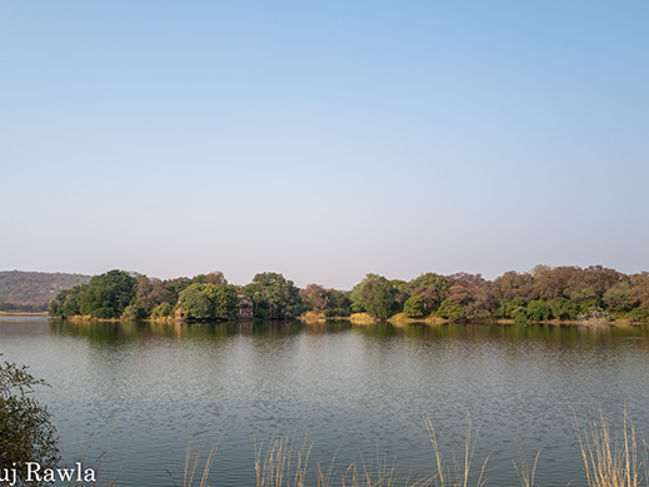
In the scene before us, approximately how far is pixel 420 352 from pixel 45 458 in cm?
3199

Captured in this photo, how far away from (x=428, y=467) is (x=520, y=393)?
11.6 metres

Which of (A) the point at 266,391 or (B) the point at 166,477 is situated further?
(A) the point at 266,391

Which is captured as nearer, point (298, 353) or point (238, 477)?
point (238, 477)

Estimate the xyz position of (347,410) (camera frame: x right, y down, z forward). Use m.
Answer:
(0.91, 6.77, 21.10)

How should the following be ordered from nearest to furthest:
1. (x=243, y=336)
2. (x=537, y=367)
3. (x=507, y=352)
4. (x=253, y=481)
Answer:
(x=253, y=481), (x=537, y=367), (x=507, y=352), (x=243, y=336)

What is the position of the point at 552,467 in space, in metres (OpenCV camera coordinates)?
(6.14, 6.06, 14.15)

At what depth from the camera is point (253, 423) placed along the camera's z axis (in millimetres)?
18661

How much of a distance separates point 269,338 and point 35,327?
4128 centimetres

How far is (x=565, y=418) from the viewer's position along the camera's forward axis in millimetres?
19368

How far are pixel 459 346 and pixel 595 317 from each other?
140 feet

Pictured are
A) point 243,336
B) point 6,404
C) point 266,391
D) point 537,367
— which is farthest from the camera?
point 243,336

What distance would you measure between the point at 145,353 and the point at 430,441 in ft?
96.7

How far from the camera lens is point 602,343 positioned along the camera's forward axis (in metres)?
45.9

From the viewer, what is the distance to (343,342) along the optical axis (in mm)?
54494

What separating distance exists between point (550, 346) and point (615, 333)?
18511mm

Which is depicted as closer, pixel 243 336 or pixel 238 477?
pixel 238 477

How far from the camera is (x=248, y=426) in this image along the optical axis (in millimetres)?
18267

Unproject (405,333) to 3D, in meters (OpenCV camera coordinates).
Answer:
(10.12, 11.28, 65.00)

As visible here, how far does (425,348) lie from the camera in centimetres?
4471

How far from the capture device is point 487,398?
22983mm

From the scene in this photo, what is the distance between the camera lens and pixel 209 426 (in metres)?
18.2

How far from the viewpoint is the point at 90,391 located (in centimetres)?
2428
